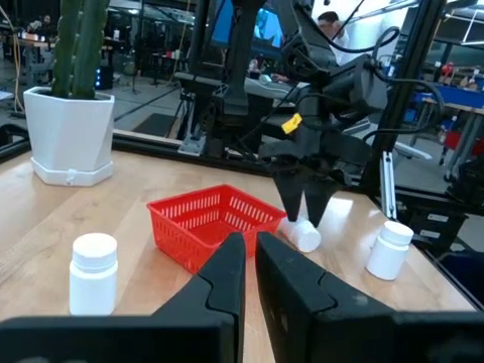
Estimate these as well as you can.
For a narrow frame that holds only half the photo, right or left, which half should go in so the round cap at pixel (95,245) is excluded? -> Right.
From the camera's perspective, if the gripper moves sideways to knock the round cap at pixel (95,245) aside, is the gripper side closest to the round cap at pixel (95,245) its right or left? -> Left.
